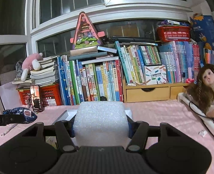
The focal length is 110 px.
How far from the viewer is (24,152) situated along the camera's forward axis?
41 millimetres

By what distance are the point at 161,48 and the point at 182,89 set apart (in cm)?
25.9

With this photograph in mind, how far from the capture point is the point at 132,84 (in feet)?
1.885

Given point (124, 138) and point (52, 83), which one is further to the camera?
point (52, 83)

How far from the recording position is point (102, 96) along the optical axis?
65.8 cm

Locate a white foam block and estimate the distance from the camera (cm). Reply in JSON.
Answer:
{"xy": [101, 118], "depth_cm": 10.6}

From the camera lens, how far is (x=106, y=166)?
0.042 m

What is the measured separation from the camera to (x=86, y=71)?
0.611m

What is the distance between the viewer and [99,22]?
681mm

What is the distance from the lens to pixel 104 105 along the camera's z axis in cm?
12.3

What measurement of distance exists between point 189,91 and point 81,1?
99.0 centimetres

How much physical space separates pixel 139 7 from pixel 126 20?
136 mm

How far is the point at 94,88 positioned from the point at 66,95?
0.171m

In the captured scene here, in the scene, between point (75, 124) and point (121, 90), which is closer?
point (75, 124)

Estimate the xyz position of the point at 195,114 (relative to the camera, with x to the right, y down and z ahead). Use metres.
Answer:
(0.379, 0.114, 0.356)

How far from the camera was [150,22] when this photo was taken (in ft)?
2.289

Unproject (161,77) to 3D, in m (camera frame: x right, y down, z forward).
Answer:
(0.284, -0.049, 0.539)
